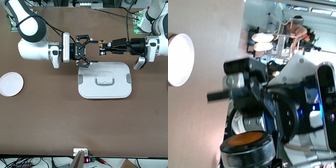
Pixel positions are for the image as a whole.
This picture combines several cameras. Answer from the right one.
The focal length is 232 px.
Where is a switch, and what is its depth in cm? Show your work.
Location: (248, 158)
Opposite edges: (221, 159), (273, 145)
Size in the image = √((273 − 221)² + (159 − 145)²) = 54 px
Real size ≈ 3.7 cm
Depth = focal length × real size / size in the image = 232 × 3.7 / 54 = 15.9 cm
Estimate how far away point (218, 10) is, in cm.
110.8
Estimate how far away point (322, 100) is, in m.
0.253
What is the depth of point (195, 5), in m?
0.884
